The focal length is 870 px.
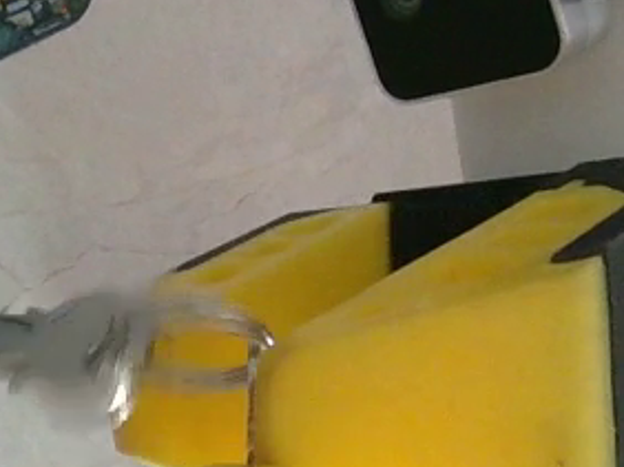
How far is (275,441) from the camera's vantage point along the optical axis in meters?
0.092

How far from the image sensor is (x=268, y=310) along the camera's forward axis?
0.130 metres

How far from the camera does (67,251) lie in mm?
303

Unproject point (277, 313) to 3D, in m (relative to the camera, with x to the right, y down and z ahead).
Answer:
(-0.005, 0.012, 0.131)

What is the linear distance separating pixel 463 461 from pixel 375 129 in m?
0.431

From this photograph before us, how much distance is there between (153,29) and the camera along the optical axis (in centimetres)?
33.3

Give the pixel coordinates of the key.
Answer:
(3, 339)

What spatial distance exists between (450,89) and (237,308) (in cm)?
6.9

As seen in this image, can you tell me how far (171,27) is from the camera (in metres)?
0.342

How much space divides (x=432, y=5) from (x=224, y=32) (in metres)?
0.224

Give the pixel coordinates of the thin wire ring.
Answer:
[204, 306]

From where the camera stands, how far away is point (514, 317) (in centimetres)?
9.4

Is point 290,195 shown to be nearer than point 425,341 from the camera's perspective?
No

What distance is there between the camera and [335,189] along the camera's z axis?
1.567 feet

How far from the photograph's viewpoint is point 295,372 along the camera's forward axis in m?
0.093

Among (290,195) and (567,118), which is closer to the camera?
(567,118)

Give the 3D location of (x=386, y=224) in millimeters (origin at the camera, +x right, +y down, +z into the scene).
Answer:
(13, -2, 158)

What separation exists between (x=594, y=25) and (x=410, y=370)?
0.089 m

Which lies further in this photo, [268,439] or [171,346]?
[171,346]
